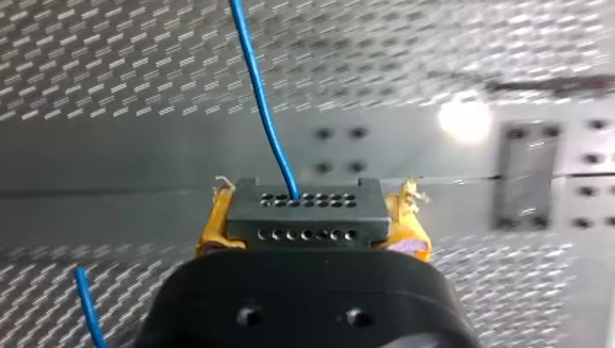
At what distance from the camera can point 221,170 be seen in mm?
392

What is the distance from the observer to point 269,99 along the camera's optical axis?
37.9 cm

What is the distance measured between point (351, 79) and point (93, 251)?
284 mm

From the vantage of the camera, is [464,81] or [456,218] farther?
[456,218]

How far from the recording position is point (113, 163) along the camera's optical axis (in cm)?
39.0

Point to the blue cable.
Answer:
(261, 102)

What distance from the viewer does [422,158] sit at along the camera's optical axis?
1.283ft

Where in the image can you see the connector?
[305,209]

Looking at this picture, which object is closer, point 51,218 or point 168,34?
point 168,34

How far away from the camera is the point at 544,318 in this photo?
1.393 ft

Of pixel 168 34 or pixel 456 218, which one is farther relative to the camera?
pixel 456 218

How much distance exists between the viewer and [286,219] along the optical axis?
113mm

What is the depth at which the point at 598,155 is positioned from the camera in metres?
0.392

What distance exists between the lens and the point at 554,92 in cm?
37.9

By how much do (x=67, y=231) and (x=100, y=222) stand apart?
0.106ft

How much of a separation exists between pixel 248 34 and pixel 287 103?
6.6cm

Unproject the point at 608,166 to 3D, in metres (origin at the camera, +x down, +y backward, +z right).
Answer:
(-0.012, -0.394, 0.274)

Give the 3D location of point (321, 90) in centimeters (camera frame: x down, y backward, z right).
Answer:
(-7.7, -37.8, 1.3)

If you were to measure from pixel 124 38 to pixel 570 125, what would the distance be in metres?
0.394
